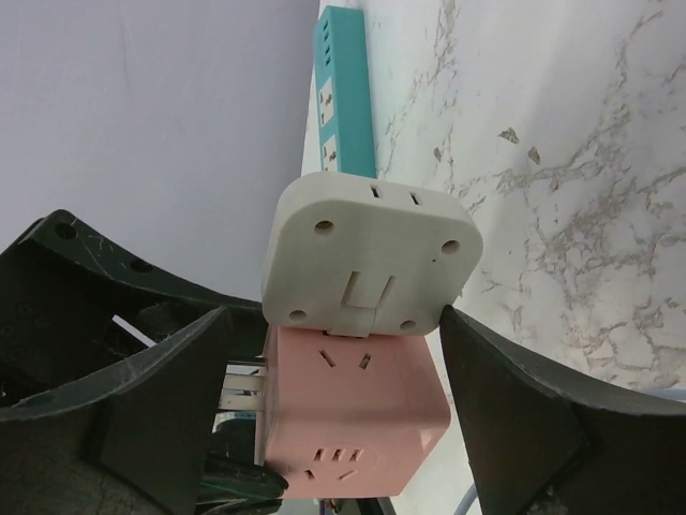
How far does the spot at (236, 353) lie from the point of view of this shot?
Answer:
19.2 cm
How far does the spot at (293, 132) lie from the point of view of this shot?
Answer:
58.0 cm
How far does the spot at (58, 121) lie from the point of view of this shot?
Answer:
48.2 cm
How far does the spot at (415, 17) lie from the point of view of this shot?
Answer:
28.1 cm
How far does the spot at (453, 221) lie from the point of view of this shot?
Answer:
11.9 cm
